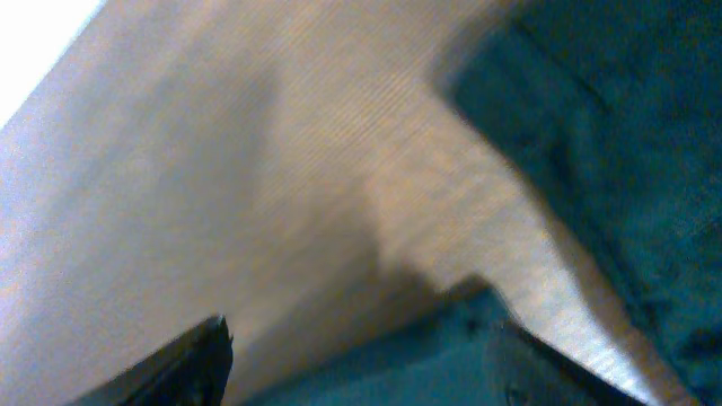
Question: By how much, and which way, is the black fabric located at (588, 90) off to the side of the gripper? Give it in meters. Use a full sentence.
Answer: The left/right gap between the gripper fingers and the black fabric located at (588, 90) measures 0.086 m right.

Question: Estimate how far from the lens the black fabric located at (588, 90) is. Give it in meters. Use a full sentence.
Answer: The distance between the lens and the black fabric located at (588, 90) is 0.135 m.

Question: In its own camera frame, must the tool tip rise or drop to point straight at the black fabric located at (588, 90)? Use a full sentence.
Answer: For the jaws to point directly at the black fabric located at (588, 90), the camera frame direction is up.

